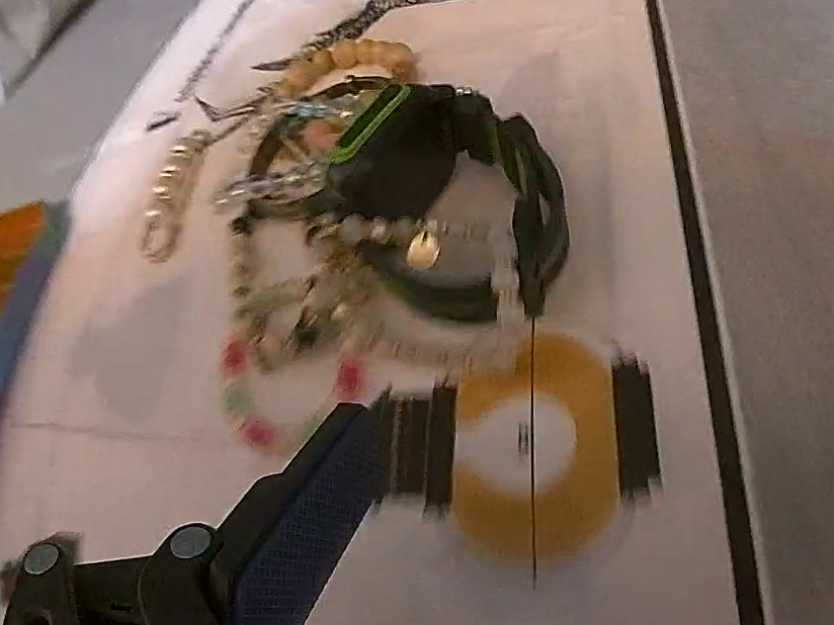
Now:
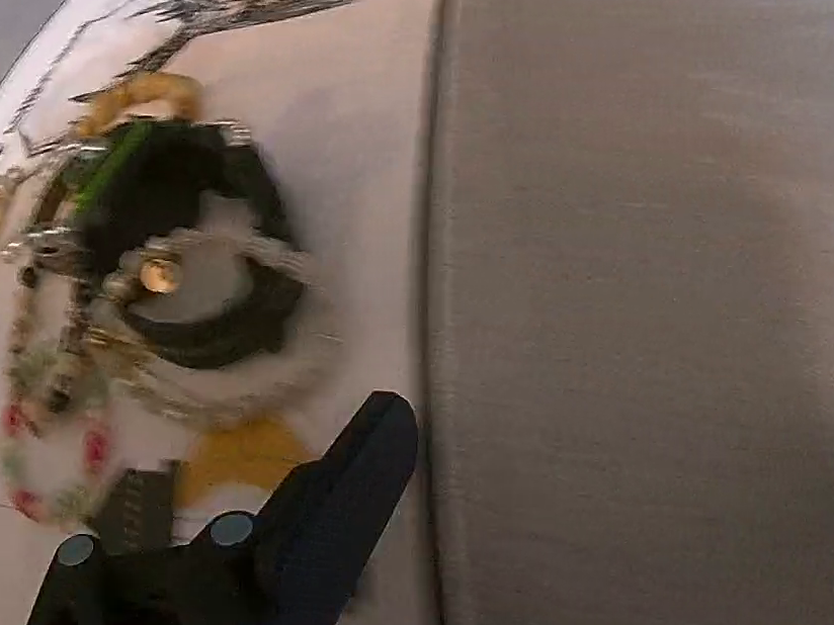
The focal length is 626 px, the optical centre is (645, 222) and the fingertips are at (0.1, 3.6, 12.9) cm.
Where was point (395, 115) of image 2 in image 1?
[632, 80]
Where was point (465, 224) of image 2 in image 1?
[714, 179]
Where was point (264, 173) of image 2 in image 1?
[528, 126]
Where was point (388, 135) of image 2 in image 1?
[628, 98]
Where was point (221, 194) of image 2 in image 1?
[470, 155]
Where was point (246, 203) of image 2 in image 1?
[497, 163]
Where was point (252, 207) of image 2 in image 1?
[519, 166]
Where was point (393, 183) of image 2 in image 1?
[645, 140]
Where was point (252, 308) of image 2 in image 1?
[522, 256]
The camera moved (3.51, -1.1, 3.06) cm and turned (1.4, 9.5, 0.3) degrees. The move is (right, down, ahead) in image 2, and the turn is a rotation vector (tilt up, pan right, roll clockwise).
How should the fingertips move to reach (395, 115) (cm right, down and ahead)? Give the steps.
Same point in image 1: (632, 80)
Lens distortion: too large to triangulate
Depth: about 17.6 cm
Right of the camera: about -7.5 cm
Down from the camera: about -3.2 cm
From the fingertips = (right, down, depth) - fingertips = (-7.5, -3.2, 17.6) - (0.1, 3.6, 12.9) = (-7.6, -6.8, 4.7) cm
Between the fingers? no
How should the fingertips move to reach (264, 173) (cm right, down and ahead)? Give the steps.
Same point in image 1: (528, 126)
Lens distortion: too large to triangulate
Depth: about 14.0 cm
Right of the camera: about -9.9 cm
Down from the camera: about -1.3 cm
From the fingertips = (right, down, depth) - fingertips = (-9.9, -1.3, 14.0) - (0.1, 3.6, 12.9) = (-10.0, -4.9, 1.1) cm
Between the fingers? no
